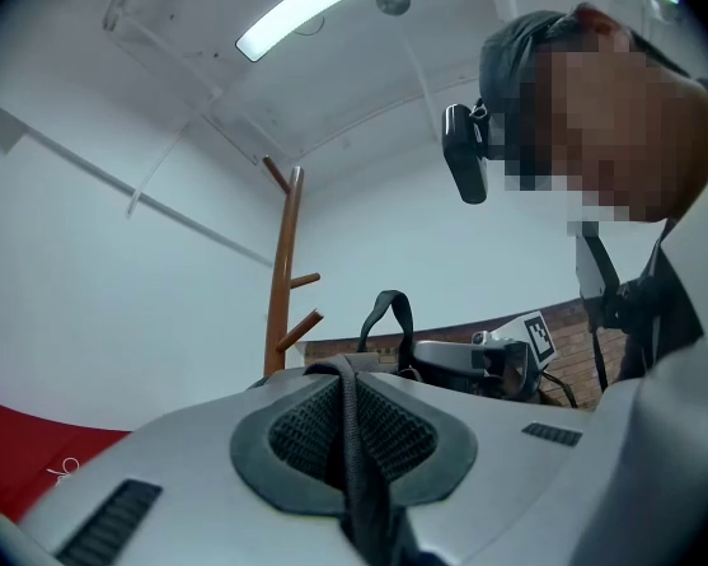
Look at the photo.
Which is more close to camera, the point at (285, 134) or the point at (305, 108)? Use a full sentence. Between the point at (305, 108) and the point at (285, 134), the nearer to the camera turns out to be the point at (305, 108).
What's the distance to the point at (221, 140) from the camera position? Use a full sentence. The depth of the point at (221, 140) is 1.30 meters.
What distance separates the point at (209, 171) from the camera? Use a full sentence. Measured from the camera, the point at (209, 171) is 1.21 meters away.
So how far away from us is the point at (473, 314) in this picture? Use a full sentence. The depth of the point at (473, 314) is 1.02 meters.
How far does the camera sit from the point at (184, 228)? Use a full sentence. Seen from the camera, the point at (184, 228) lies at a depth of 1.05 meters.
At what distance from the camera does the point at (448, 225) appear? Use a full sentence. The depth of the point at (448, 225) is 1.25 meters.
